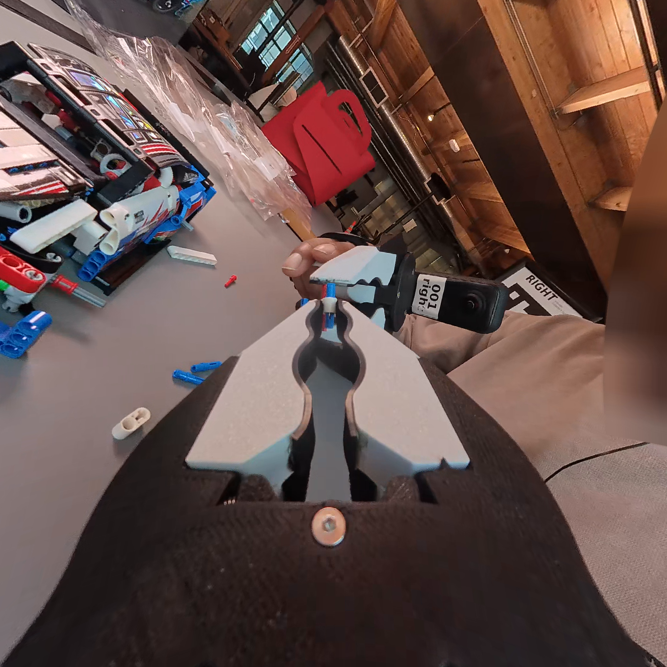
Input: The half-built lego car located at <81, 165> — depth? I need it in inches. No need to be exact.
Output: 6 inches
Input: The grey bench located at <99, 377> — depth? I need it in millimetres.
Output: 143 millimetres
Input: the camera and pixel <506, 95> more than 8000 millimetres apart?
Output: no
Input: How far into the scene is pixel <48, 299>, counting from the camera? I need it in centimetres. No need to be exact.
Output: 15 centimetres
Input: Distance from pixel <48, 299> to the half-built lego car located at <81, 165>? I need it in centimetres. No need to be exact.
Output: 7 centimetres
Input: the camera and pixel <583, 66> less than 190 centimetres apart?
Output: no
